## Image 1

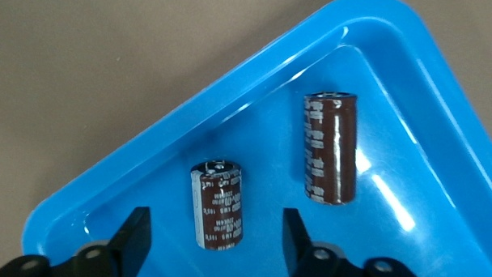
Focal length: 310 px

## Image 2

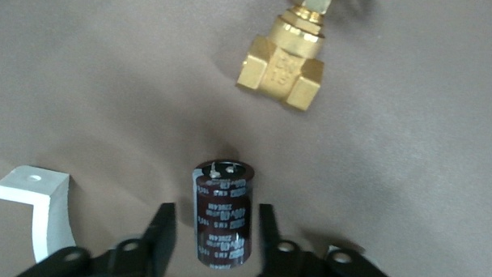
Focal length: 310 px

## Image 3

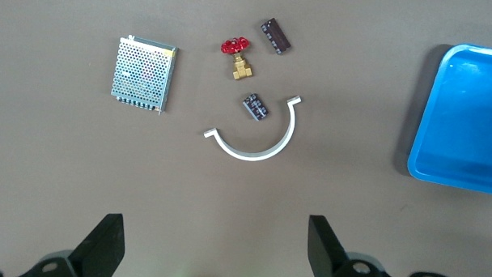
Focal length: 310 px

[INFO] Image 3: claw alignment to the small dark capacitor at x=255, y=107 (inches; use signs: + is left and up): -2, +1
